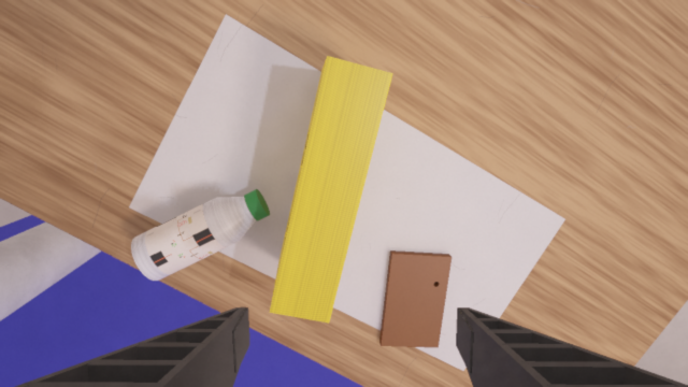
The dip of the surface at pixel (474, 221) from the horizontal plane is 0 deg.
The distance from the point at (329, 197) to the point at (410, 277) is 18.7 centimeters.
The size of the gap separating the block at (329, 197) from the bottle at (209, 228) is 1.9 centimeters.
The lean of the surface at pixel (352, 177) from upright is 90 deg.
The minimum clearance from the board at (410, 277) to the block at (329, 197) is 6.9 centimeters.
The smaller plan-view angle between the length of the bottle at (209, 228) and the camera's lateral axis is 25 deg.
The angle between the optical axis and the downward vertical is 13 deg.
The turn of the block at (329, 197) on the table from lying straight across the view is 76 deg.
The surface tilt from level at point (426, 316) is 0 deg.
